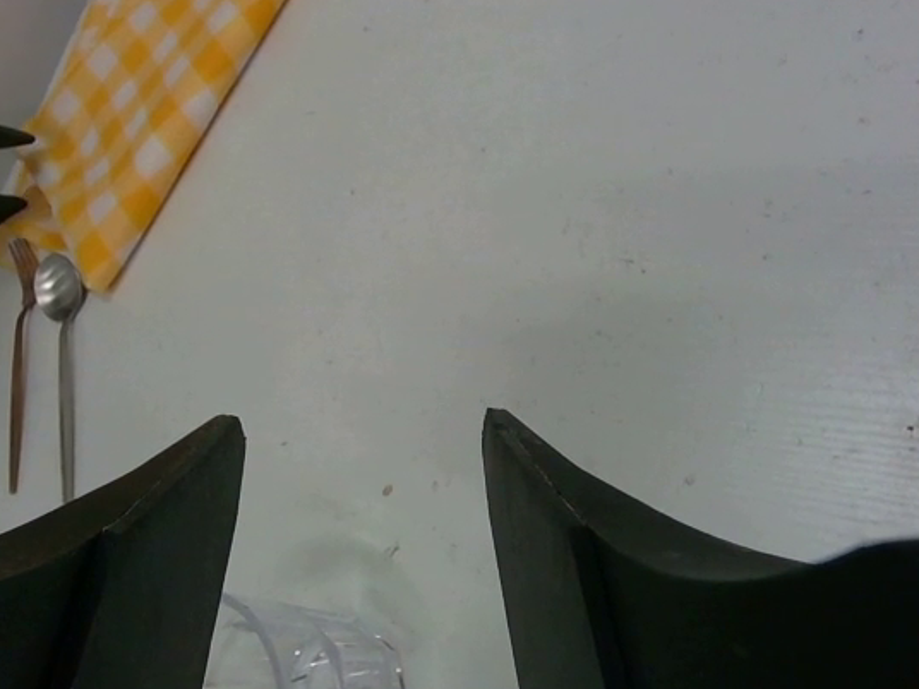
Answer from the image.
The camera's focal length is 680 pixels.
**Estimate how far the cup at (323, 677) sits to the left or right of the gripper tips. Use cm. Leave out the unit. Positive means left.**
1.8

**fingertips—the spoon at (62, 372) distance, in cm? Leave out the unit.**
40.6

